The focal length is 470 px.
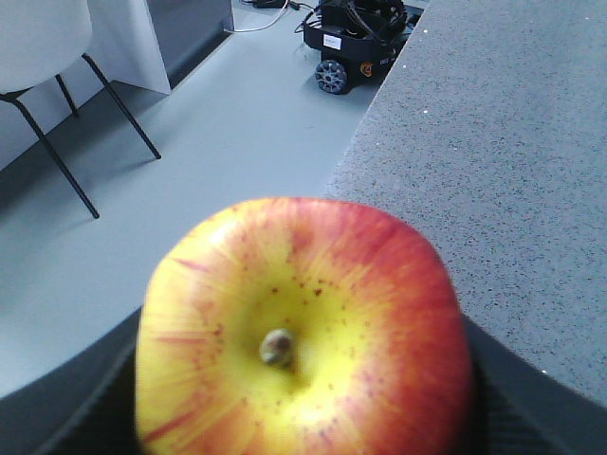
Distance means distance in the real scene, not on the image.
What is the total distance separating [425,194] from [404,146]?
0.292ft

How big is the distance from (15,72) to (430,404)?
5.170 feet

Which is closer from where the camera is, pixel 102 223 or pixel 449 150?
pixel 449 150

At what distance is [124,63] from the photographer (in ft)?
7.153

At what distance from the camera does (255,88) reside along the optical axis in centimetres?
221.7

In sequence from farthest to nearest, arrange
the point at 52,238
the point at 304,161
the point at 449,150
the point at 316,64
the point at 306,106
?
the point at 316,64, the point at 306,106, the point at 304,161, the point at 52,238, the point at 449,150

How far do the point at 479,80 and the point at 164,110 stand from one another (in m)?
1.690

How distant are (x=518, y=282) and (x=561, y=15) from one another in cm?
61.2

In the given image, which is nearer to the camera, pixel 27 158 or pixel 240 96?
pixel 27 158

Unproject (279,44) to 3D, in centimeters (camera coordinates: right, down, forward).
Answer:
(-12.0, -88.8, 247.4)

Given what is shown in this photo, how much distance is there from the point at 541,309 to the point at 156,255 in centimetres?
134.8

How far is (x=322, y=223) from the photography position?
0.093 m

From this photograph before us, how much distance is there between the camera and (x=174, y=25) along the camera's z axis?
6.938ft

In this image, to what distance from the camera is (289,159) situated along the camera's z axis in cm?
188.6

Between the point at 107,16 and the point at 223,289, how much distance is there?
224.3 centimetres

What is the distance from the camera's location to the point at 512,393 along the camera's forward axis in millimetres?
76

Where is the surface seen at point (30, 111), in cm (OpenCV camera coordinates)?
(-110.0, -41.0, 191.4)

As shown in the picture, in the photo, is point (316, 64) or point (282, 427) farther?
point (316, 64)

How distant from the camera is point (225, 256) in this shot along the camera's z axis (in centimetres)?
8.9

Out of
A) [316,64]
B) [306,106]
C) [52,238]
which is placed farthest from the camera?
[316,64]

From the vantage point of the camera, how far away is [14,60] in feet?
4.279

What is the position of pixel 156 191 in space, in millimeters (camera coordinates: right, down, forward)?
(-557, -81, 1788)

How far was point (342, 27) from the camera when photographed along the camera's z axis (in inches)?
82.55
